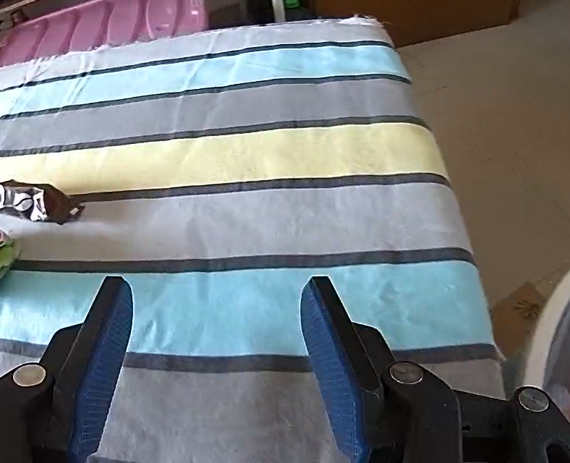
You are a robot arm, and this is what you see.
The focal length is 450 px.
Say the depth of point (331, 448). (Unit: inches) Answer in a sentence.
The distance from the camera to point (331, 448) is 6.3in.
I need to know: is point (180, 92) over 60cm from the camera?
nope
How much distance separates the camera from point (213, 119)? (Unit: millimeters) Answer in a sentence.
In this image, the depth of point (213, 119) is roughly 291mm.
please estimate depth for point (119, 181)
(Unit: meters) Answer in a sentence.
In camera coordinates, point (119, 181) has a depth of 0.261m.
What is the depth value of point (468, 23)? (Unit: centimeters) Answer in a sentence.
In this image, the depth of point (468, 23) is roughly 126.9cm.
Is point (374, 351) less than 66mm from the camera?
nope
